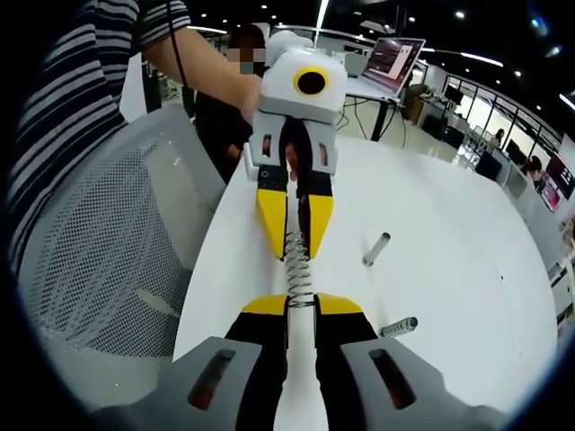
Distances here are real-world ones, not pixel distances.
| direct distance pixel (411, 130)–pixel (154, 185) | 464.1 centimeters |
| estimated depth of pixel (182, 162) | 23.4 centimeters |
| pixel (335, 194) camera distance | 33.1 centimeters |
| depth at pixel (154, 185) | 19.0 centimeters |
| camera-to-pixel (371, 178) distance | 38.4 centimeters |
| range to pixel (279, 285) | 20.5 centimeters |
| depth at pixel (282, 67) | 10.6 centimeters |
